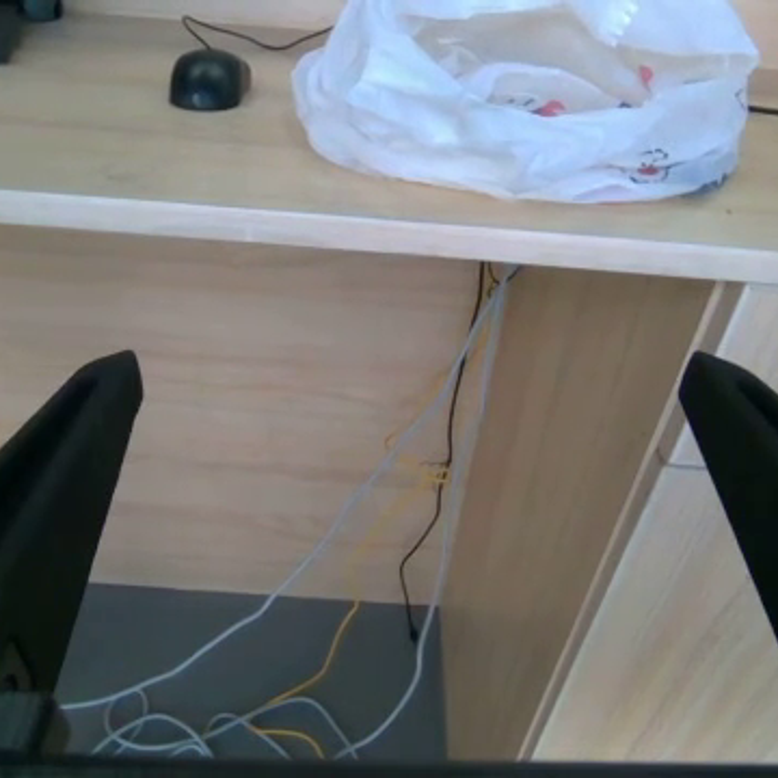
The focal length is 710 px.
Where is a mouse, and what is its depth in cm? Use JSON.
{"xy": [208, 87], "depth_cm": 52.0}
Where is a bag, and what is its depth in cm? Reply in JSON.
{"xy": [439, 115], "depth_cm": 35.3}
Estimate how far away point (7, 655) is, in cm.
8.1
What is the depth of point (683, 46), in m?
0.529
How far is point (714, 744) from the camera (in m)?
0.688
